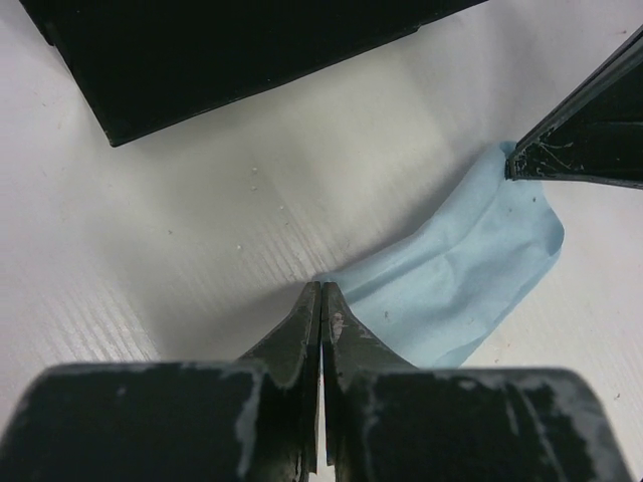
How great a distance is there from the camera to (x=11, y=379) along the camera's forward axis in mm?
119

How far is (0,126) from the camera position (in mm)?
123

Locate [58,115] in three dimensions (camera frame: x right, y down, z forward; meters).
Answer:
(-0.090, -0.041, 0.129)

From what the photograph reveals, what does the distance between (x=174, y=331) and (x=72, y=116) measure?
0.080m

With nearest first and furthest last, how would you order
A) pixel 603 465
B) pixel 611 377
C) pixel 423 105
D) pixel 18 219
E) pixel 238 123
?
pixel 603 465 < pixel 18 219 < pixel 238 123 < pixel 423 105 < pixel 611 377

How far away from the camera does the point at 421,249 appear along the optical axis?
0.166 metres

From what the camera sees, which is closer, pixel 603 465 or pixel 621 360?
pixel 603 465

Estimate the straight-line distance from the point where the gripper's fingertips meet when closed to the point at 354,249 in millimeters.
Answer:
23

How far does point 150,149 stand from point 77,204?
0.098 ft

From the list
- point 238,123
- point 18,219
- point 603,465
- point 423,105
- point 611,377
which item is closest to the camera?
point 603,465

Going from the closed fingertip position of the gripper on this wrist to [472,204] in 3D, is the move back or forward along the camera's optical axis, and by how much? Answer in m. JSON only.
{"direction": "forward", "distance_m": 0.027}

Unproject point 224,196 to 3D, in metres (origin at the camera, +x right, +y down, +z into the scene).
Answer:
(-0.038, -0.016, 0.145)

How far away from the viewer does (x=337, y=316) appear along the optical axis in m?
0.105

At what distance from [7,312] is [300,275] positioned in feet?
0.310

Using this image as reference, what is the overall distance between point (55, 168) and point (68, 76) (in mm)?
32

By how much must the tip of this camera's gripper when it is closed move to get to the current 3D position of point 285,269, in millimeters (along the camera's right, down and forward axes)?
(-14, -8, 1)

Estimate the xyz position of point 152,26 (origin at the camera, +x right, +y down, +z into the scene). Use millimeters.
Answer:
(-60, -73, 133)

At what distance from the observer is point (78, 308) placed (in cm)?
12.6

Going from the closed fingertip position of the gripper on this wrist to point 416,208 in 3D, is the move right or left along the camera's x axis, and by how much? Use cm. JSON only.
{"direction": "right", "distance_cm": 4.1}

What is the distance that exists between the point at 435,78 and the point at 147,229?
0.463 feet

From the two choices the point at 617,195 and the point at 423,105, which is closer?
the point at 423,105

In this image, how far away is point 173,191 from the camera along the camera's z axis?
139 mm

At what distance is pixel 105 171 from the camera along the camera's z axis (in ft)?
0.434

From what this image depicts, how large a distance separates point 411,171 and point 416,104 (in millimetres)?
31

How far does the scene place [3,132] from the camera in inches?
4.86

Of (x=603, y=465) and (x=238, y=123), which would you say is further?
(x=238, y=123)

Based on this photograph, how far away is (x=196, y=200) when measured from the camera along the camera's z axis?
14.1 cm
